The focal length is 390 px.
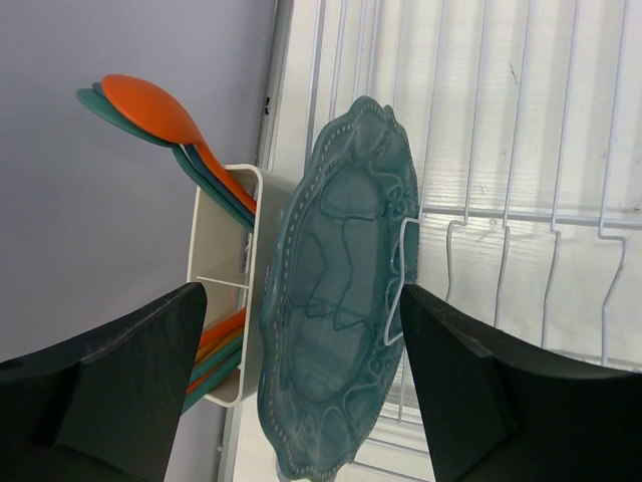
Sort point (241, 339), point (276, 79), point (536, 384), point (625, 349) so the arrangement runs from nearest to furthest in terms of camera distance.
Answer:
point (536, 384), point (241, 339), point (625, 349), point (276, 79)

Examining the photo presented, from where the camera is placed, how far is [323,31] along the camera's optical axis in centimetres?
34.8

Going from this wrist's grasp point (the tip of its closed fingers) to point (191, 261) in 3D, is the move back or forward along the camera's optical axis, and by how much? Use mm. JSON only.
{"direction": "forward", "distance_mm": 72}

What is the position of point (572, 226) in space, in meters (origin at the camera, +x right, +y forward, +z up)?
(0.193, 0.293, 0.015)

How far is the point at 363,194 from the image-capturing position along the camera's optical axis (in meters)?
0.226

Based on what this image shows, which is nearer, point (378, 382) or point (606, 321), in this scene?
point (378, 382)

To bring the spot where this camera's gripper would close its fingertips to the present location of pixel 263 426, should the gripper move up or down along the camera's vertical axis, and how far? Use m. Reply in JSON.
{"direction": "down", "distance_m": 0.052}

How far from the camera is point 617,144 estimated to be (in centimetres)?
28.5

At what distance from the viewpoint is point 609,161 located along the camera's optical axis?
0.938 ft

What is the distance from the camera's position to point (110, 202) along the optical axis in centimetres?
23.4

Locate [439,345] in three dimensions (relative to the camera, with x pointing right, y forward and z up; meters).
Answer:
(0.034, 0.107, -0.027)

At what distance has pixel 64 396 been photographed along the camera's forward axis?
7.0 centimetres

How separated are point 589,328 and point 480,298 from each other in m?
0.079

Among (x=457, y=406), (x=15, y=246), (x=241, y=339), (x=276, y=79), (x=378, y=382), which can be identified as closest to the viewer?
(x=457, y=406)

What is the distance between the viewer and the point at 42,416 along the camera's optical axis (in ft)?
0.210

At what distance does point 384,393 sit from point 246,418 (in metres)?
0.166

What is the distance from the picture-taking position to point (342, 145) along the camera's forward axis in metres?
0.170

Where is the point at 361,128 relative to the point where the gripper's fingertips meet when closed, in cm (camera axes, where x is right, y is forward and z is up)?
(2.6, 3.3, 7.2)

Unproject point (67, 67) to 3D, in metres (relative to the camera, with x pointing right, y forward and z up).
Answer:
(-0.127, 0.197, 0.091)

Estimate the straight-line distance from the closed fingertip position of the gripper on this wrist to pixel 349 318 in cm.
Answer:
9.2

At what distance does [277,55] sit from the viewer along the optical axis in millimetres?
364

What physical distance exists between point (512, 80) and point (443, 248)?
141 mm

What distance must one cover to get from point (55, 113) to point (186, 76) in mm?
110

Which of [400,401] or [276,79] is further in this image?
[276,79]

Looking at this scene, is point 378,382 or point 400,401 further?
point 400,401

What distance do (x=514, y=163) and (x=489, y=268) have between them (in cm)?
8.4

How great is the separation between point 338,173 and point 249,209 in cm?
6.4
